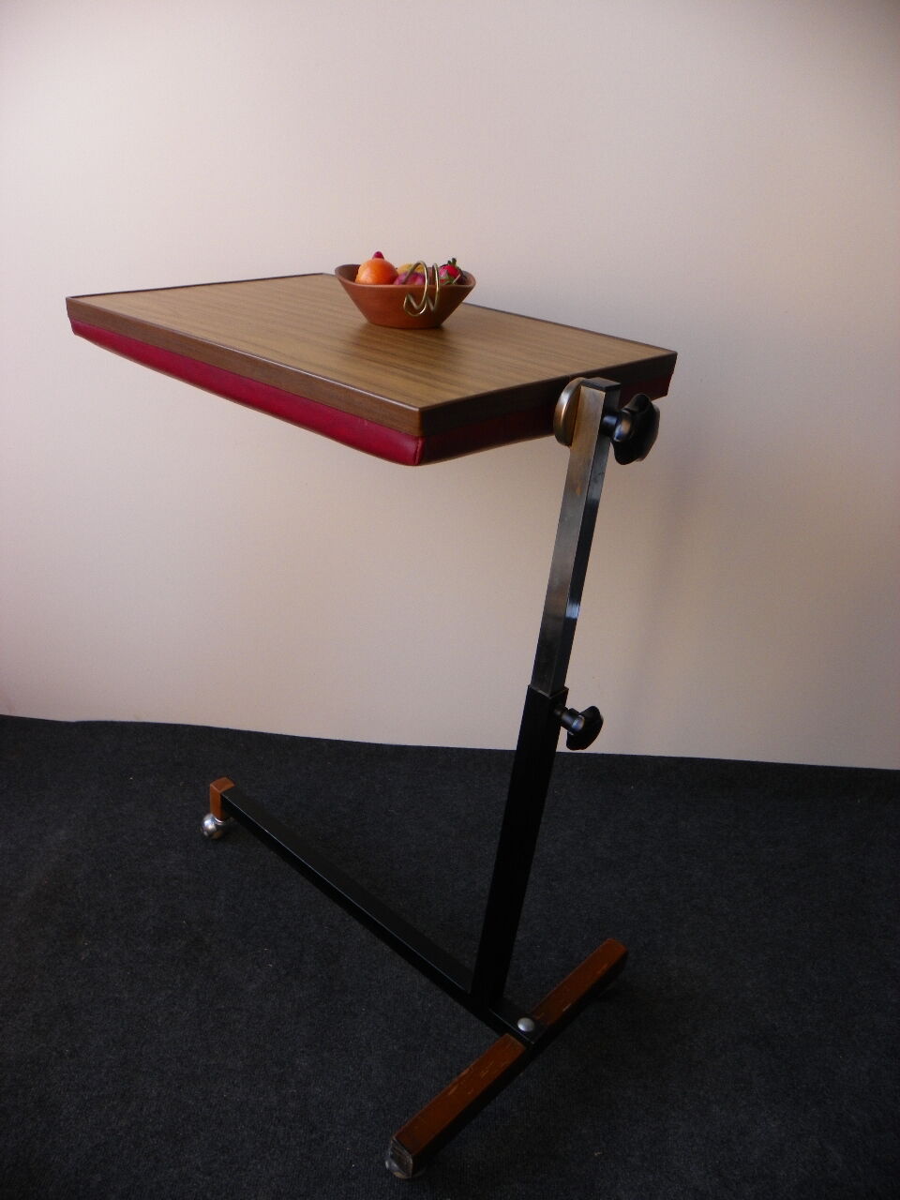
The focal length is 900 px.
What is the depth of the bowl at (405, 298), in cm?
95.4
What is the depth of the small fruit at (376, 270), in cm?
94.2
